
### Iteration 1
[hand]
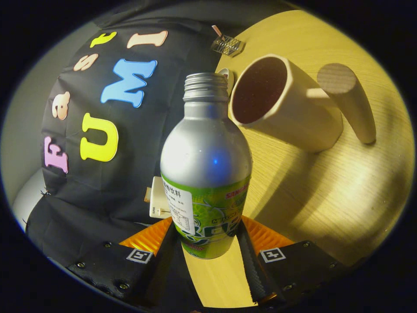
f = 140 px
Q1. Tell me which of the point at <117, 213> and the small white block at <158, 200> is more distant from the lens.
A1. point at <117, 213>

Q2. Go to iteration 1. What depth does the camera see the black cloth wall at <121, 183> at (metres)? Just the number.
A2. 0.723

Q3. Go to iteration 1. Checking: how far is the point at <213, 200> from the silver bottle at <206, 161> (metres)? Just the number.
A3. 0.027


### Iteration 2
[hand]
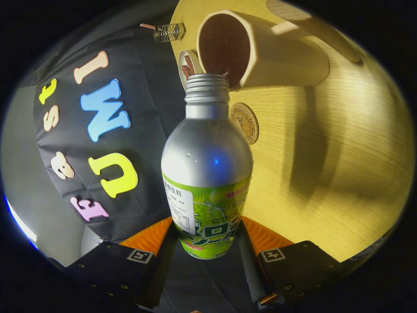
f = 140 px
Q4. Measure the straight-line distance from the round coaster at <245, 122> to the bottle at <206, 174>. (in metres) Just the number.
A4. 0.229


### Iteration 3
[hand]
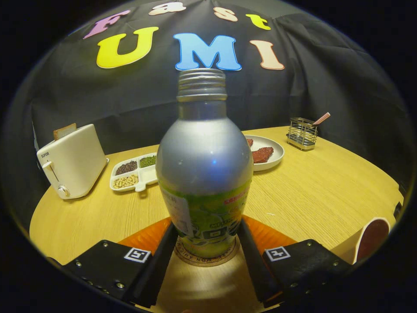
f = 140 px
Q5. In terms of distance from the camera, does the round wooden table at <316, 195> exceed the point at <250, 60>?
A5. No

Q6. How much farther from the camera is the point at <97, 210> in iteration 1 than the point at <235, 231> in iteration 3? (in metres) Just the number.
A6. 0.588

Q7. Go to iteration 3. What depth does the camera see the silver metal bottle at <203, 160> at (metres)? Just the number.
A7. 0.067

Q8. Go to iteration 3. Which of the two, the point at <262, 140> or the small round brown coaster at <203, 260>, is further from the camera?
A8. point at <262, 140>

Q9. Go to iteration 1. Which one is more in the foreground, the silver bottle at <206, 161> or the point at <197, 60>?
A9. silver bottle at <206, 161>

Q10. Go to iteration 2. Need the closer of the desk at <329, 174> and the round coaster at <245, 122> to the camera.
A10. desk

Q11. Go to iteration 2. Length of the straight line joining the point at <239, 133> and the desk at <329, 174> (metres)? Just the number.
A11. 0.146

